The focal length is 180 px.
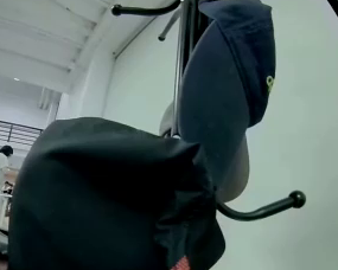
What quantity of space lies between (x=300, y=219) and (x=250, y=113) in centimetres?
39.6

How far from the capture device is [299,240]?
332 millimetres

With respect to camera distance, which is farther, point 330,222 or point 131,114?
point 131,114

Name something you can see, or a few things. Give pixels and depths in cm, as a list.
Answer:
- garment (106, 206): 11.4 cm
- navy cap (231, 66): 14.4 cm

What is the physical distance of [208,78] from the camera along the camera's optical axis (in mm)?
136

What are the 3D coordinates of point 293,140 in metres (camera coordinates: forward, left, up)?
(0.447, -0.348, 0.003)

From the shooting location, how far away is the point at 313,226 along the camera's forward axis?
12.68 inches

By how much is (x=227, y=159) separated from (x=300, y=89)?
506mm

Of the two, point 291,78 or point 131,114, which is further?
point 131,114

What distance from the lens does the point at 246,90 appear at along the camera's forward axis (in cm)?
14.9

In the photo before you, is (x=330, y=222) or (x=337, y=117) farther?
(x=337, y=117)

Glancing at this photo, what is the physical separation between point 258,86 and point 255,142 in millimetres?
435

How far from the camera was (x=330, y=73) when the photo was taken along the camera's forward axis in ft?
1.386

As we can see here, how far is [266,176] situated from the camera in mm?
468

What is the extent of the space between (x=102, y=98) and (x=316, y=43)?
1670mm

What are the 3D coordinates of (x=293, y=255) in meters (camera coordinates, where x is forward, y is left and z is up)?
(0.325, -0.325, -0.292)

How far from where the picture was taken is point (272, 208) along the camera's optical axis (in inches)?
6.36

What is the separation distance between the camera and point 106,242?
0.332ft
